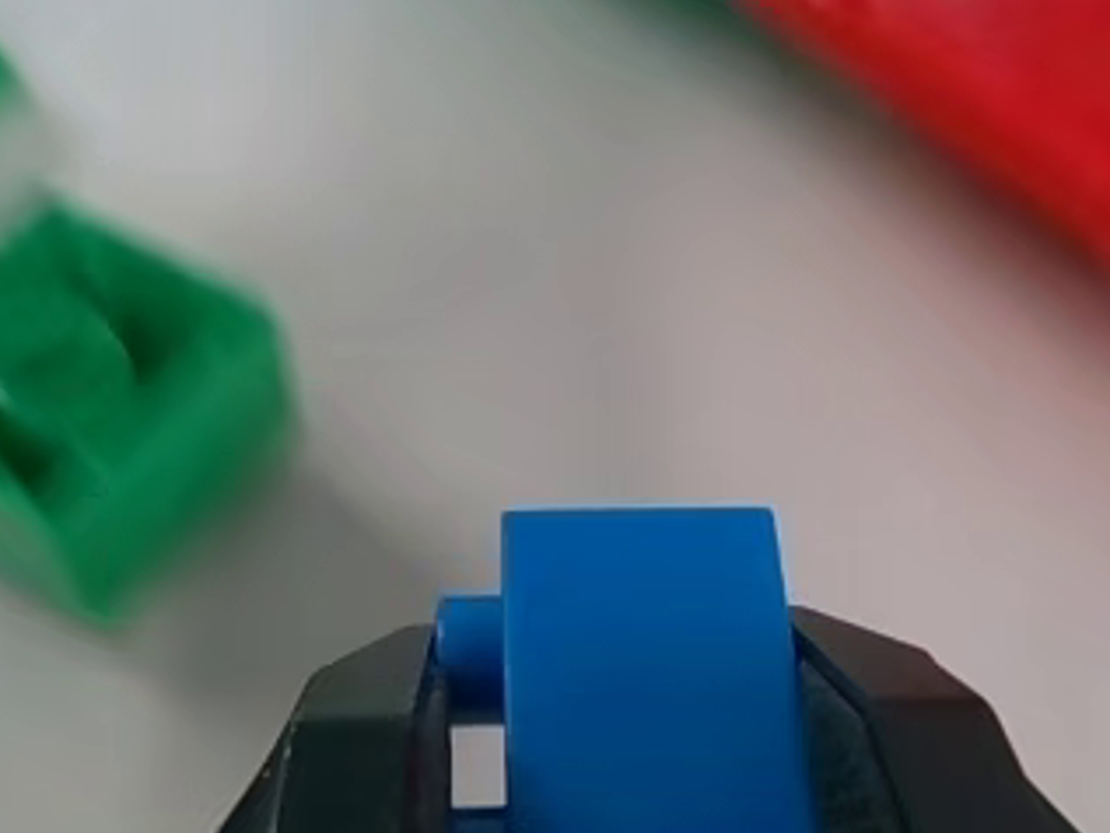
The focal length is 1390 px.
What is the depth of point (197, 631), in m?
0.15
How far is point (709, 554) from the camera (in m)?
0.09
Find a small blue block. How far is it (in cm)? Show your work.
Position in the image: (642, 775)
Edge pixels: (510, 767), (804, 757)
Size in pixels = √((804 − 510)² + (767 − 757)²) = 294 px
Physical size ≈ 1.8 cm
Distance from the camera = focal length × physical size / size in pixels = 1390 × 1.8 / 294 = 8.5 cm
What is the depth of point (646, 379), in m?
0.16
